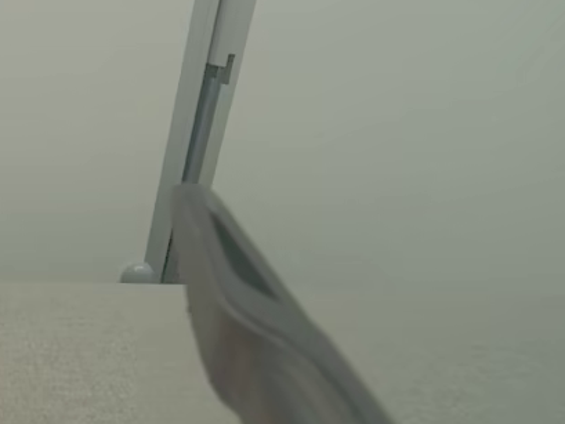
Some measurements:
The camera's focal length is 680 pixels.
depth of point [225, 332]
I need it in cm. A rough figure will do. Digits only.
9
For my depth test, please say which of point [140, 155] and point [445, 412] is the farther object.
point [140, 155]
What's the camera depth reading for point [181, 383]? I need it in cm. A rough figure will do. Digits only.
39
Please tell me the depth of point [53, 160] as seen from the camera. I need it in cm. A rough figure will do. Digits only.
71
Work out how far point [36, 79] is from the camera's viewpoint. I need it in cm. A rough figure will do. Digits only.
67
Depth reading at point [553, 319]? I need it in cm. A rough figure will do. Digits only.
65
